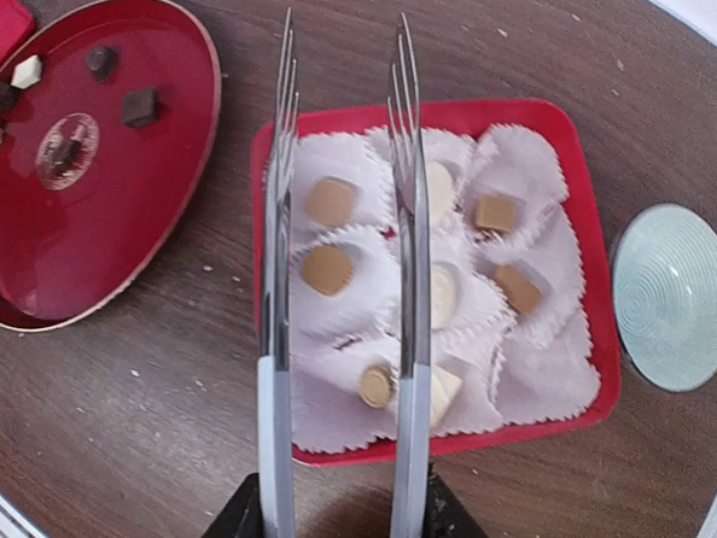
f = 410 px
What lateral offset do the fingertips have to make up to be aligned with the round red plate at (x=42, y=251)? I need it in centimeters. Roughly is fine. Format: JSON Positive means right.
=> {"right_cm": -24}
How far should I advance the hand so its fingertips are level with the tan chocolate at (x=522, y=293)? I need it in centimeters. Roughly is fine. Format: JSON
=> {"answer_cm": 14}
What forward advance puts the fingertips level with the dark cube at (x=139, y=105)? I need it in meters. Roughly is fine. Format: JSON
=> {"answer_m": 0.23}
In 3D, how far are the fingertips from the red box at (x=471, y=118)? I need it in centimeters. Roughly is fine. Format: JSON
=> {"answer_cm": 22}
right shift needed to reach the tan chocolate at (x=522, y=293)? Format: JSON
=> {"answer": true}
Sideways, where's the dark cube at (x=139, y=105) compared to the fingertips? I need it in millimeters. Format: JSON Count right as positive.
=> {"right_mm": -148}
